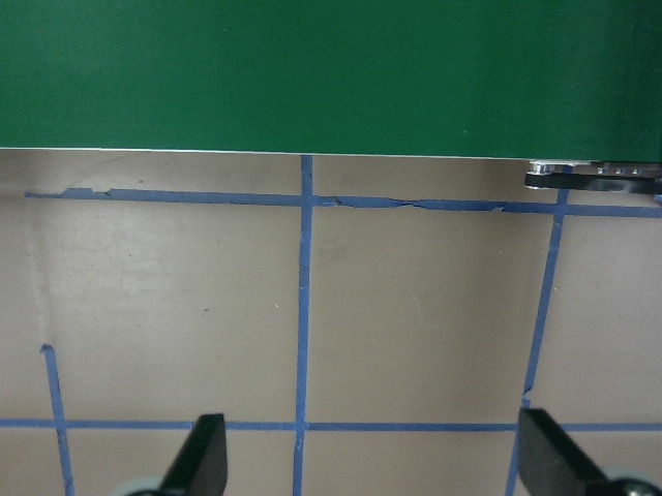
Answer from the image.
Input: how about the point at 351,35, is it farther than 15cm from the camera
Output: yep
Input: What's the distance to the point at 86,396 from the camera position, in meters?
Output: Somewhere near 0.485m.
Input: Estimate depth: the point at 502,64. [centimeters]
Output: Close to 34.6cm.
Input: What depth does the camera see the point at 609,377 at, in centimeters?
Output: Depth: 50.8cm.
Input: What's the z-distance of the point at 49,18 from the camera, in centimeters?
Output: Maybe 32.3cm.
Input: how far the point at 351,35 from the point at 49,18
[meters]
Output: About 0.205m apart.
